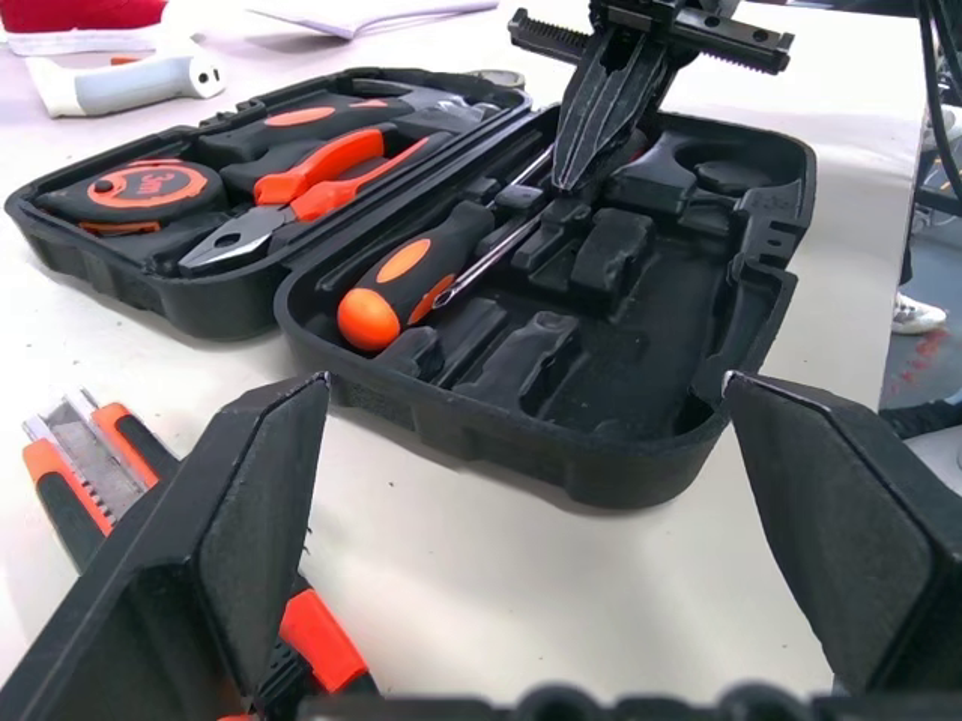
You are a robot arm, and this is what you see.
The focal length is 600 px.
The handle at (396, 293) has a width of 0.8 in.
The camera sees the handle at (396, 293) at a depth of 7.6 in.
